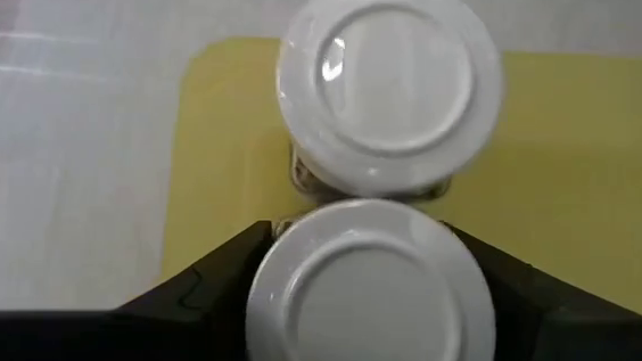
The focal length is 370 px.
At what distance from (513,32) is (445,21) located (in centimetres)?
15.5

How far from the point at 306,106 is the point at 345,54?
12mm

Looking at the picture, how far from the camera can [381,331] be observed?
65mm

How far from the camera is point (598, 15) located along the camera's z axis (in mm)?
195

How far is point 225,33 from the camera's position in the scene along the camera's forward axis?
190mm

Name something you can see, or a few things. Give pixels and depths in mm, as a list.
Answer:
- white-lidded jar [368,302]: 66 mm

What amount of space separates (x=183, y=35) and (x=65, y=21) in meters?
0.06

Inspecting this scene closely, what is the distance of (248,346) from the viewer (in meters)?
0.07

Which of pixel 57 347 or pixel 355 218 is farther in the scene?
pixel 355 218

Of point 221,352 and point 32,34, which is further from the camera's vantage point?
point 32,34

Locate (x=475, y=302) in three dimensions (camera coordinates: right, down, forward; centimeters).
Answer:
(2.7, 2.2, 6.5)

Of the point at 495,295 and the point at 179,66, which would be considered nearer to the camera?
the point at 495,295

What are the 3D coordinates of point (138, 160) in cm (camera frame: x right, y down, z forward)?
(-9.1, -1.0, 18.2)

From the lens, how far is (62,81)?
186 mm

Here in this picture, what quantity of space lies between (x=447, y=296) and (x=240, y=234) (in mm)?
53

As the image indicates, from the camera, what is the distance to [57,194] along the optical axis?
0.18m

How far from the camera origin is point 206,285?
6.7 cm

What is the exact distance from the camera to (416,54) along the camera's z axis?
0.07m
